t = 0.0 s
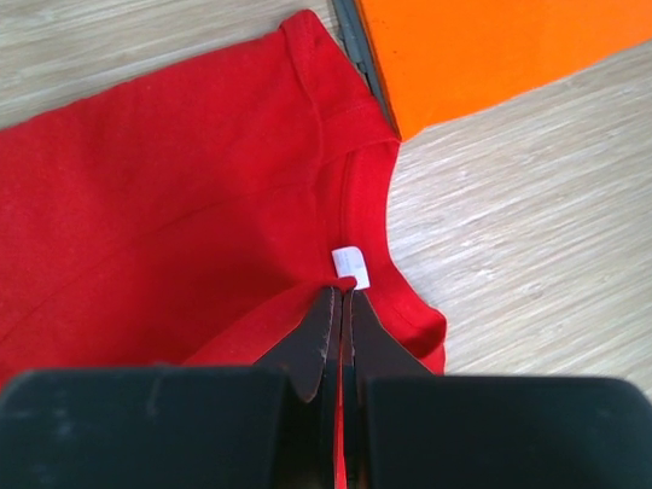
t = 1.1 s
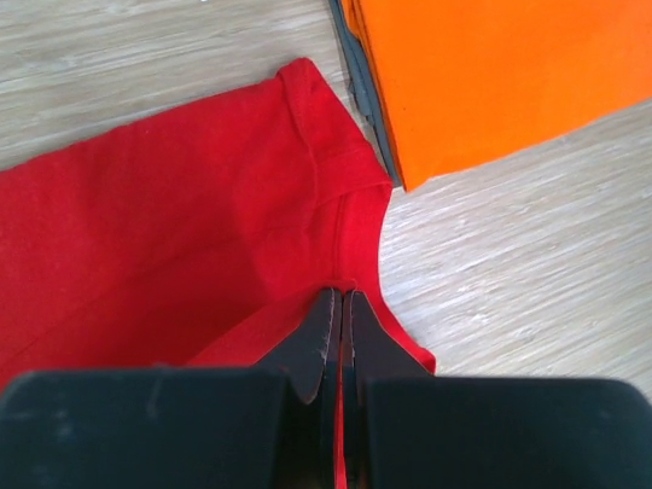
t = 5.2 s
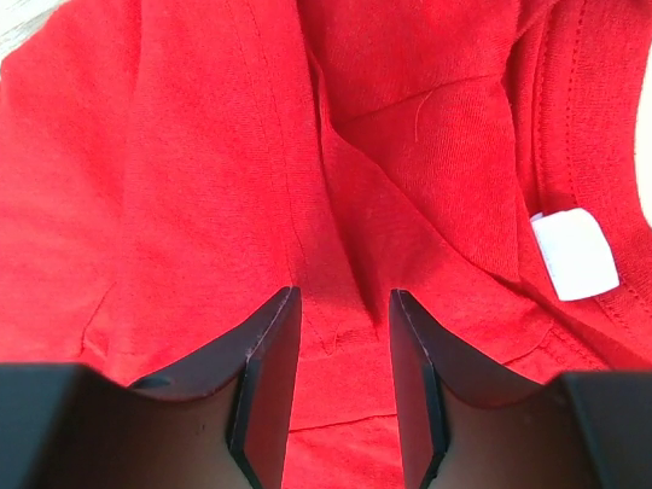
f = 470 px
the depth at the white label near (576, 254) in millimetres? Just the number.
132
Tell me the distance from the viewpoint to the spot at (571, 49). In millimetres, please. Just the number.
121
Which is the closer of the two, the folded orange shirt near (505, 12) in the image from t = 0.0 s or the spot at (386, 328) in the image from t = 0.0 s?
folded orange shirt near (505, 12) in the image from t = 0.0 s
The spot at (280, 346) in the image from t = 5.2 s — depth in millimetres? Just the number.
107
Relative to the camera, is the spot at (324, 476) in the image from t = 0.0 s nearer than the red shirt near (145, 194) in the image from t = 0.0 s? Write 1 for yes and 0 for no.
1
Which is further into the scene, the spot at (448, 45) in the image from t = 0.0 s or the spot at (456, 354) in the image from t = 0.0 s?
spot at (456, 354) in the image from t = 0.0 s
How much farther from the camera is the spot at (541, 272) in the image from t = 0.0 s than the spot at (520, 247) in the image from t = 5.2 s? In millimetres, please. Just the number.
185
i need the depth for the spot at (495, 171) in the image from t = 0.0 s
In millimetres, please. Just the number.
300
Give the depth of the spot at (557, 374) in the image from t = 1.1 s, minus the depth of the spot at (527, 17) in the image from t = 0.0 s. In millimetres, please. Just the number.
102
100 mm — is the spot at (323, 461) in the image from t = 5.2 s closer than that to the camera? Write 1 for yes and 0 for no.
0
